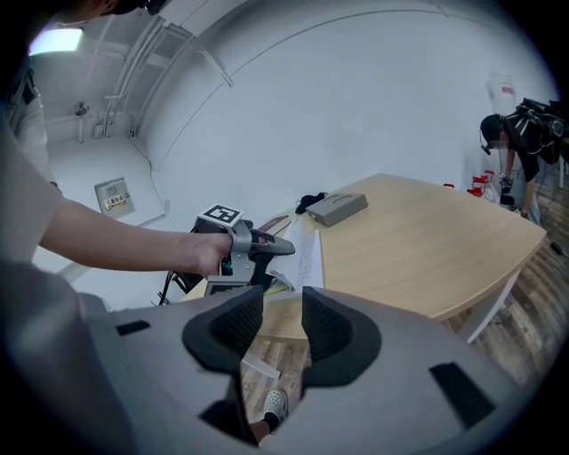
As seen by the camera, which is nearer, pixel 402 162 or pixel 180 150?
pixel 402 162

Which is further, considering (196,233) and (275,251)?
(275,251)

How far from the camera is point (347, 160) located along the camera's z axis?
2.901 ft

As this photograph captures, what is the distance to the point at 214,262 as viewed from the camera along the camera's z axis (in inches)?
6.85

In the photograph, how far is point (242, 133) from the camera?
1.003 m

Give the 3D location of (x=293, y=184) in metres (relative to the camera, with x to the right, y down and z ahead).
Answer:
(0.080, -0.318, 1.069)

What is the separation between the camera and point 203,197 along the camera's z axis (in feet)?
4.515

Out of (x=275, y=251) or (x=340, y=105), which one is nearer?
(x=275, y=251)

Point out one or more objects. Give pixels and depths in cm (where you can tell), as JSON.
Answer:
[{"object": "book", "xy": [308, 257], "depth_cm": 33.6}, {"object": "person", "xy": [510, 147]}]

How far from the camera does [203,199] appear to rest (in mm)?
1383

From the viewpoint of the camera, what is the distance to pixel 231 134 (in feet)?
3.368

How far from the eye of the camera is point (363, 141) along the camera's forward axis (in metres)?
0.797

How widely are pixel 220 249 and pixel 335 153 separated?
101.2cm

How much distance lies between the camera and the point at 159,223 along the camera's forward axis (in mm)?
1528

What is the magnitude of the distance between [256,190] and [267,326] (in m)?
1.108

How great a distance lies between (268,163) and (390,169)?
956mm

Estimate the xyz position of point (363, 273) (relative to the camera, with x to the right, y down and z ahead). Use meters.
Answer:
(0.142, 0.090, 0.213)

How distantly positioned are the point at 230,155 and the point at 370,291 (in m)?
1.336
